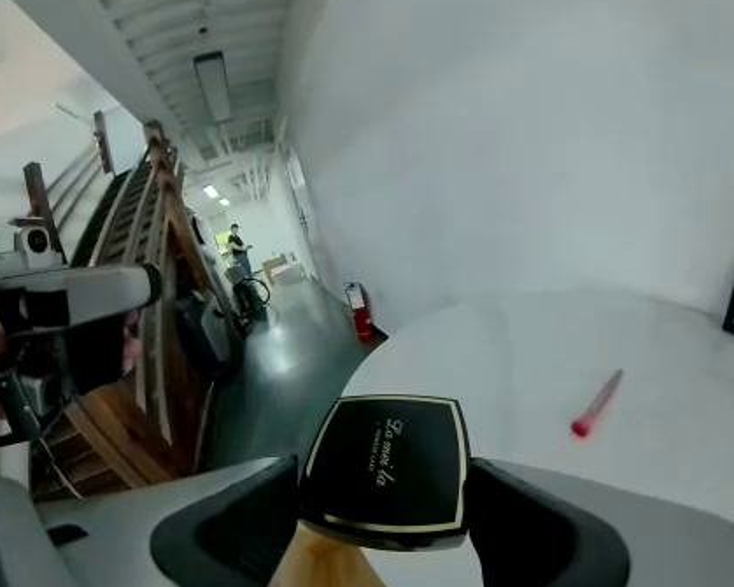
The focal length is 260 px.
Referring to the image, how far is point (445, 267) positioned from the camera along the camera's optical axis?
962mm

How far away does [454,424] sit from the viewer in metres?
0.10

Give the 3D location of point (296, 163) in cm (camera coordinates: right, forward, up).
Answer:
(-74.3, 270.7, 138.7)

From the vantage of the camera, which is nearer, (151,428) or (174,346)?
(151,428)

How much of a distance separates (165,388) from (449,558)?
1531mm

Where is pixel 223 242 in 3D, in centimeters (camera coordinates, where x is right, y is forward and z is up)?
(-245.0, 429.9, 91.4)

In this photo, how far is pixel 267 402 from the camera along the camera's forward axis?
1611 mm

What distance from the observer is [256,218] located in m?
4.48

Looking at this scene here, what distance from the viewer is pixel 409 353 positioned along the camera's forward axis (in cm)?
39.0

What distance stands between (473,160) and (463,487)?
30.70 inches

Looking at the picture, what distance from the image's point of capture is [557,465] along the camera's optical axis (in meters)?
0.16

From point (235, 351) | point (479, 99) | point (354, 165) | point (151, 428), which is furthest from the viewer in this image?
point (235, 351)

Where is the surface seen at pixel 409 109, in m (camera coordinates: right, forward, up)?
(0.137, 0.844, 0.646)

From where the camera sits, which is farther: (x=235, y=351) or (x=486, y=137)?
(x=235, y=351)

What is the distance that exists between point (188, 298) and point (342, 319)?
53.68 inches

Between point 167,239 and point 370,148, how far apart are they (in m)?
1.90

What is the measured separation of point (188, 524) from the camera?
0.04m

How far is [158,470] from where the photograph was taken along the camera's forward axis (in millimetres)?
626

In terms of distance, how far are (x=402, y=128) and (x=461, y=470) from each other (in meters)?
1.08

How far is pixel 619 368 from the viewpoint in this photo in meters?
0.23

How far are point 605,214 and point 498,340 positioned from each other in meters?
0.34

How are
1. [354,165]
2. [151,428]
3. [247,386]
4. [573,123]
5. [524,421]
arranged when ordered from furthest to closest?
[247,386] > [354,165] > [151,428] > [573,123] > [524,421]
